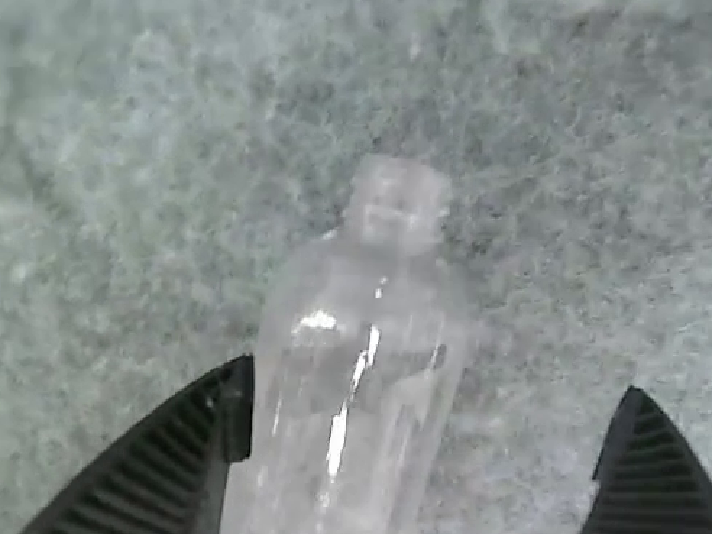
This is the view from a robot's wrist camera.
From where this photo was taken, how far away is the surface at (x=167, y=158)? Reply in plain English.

From the viewpoint of this photo, the surface at (x=167, y=158) is 13.8 cm away.

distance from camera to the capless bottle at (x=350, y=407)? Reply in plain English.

Along the camera's viewing axis, the capless bottle at (x=350, y=407) is 15.0 cm out.

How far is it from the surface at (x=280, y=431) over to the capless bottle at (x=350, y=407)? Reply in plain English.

The surface at (x=280, y=431) and the capless bottle at (x=350, y=407) are 1.8 cm apart.

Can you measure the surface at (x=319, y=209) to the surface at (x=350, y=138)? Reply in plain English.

The direct distance between the surface at (x=319, y=209) and the surface at (x=350, y=138) works out to 1.7 cm.

